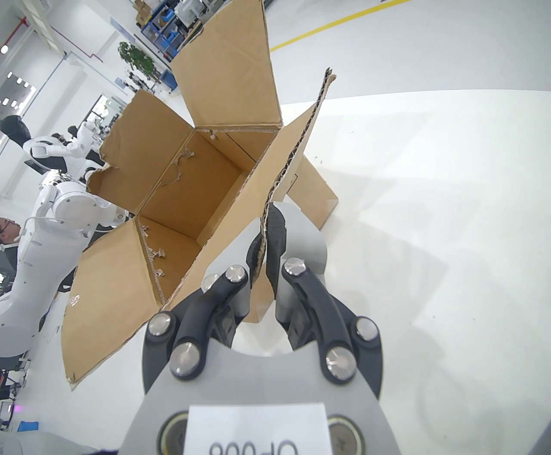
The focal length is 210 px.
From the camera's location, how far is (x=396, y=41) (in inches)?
48.82

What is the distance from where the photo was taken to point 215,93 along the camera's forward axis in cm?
27.6

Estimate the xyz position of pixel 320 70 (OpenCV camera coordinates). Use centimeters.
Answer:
(43.6, -125.7, 166.7)

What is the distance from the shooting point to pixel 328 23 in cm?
191.8

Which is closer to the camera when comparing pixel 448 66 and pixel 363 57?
pixel 448 66

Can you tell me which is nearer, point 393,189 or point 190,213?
point 393,189

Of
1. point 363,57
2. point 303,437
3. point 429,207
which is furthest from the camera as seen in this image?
point 363,57

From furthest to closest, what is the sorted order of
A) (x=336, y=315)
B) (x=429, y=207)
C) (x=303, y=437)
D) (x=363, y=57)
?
(x=363, y=57) → (x=429, y=207) → (x=336, y=315) → (x=303, y=437)

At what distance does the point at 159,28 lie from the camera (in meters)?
4.12

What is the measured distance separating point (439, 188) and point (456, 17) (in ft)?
5.37

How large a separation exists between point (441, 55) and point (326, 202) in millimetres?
1382

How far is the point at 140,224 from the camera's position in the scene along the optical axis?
40.2cm

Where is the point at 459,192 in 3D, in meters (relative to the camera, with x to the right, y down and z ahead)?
(0.221, -0.032, 0.225)

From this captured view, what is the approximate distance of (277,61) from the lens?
7.533ft

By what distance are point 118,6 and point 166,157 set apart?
599.7cm

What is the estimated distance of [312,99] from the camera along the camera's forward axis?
1562mm

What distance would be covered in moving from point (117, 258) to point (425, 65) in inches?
62.62

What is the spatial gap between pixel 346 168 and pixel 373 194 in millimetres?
72

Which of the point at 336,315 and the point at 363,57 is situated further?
the point at 363,57

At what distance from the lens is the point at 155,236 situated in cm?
39.1

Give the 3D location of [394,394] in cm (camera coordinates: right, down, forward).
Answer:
(12.6, 17.2, 19.0)

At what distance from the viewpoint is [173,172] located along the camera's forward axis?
45.3cm

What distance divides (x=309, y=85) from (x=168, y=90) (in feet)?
17.35
